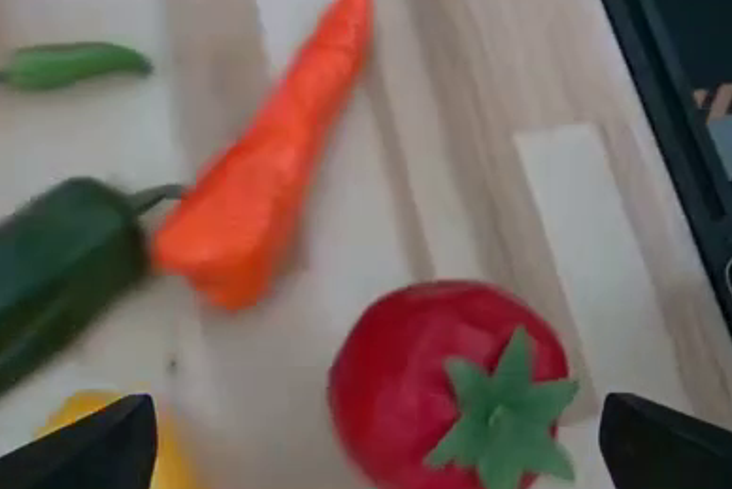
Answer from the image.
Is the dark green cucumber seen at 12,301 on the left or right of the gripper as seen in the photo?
left

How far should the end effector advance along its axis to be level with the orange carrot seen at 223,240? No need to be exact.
about 9 cm

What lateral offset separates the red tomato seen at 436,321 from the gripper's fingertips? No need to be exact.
right by 2 cm

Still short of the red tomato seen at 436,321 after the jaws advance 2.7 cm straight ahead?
yes

